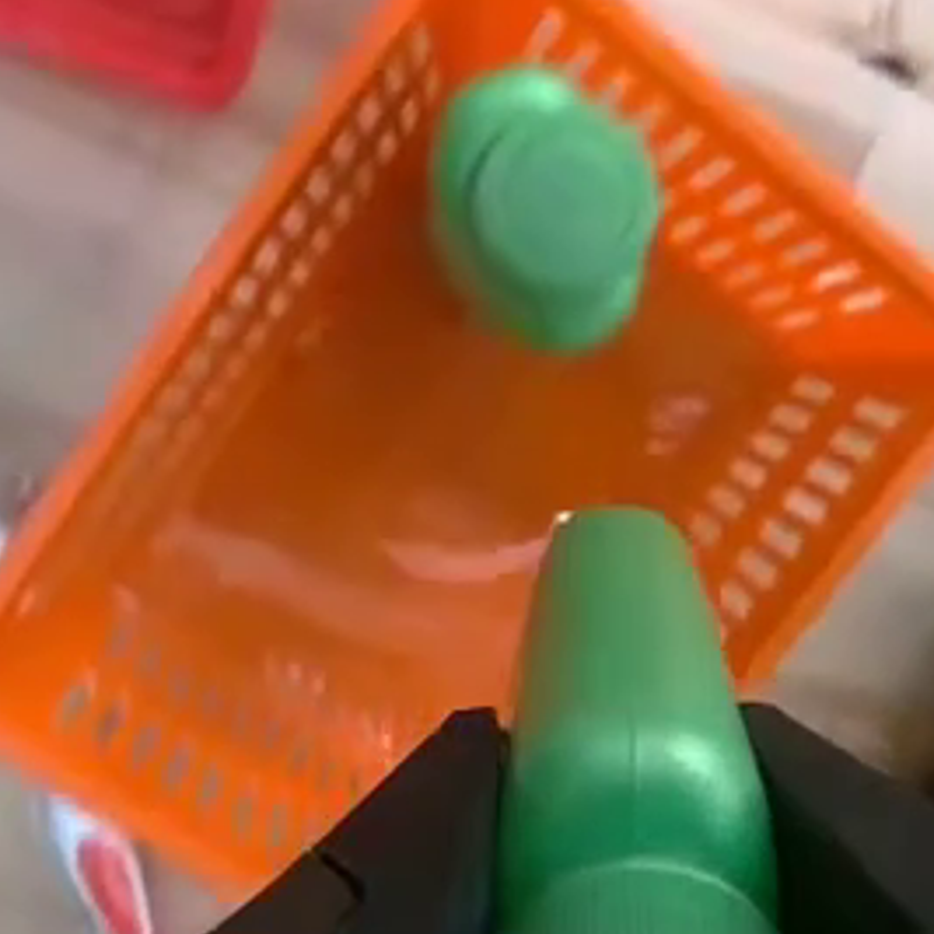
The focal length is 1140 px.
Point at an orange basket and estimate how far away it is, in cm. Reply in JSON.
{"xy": [253, 606], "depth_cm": 23.7}
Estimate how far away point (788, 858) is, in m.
0.08
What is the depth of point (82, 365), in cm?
22.5
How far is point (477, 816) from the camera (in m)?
0.08
